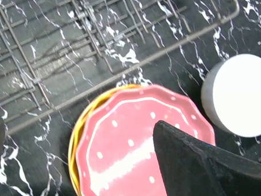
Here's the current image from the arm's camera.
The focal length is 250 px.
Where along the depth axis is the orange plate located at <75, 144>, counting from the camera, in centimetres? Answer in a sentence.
The estimated depth of the orange plate located at <75, 144> from the camera is 31.5 centimetres.
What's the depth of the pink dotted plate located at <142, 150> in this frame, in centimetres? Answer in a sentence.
The distance from the camera to the pink dotted plate located at <142, 150> is 35.2 centimetres.
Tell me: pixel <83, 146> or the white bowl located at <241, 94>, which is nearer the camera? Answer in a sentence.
Looking at pixel <83, 146> and the white bowl located at <241, 94>, the camera sits closer to pixel <83, 146>.
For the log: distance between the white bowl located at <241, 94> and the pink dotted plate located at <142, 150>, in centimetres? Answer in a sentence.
The Euclidean distance from the white bowl located at <241, 94> to the pink dotted plate located at <142, 150> measures 16.5 centimetres.
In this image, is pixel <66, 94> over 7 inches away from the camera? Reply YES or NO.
YES
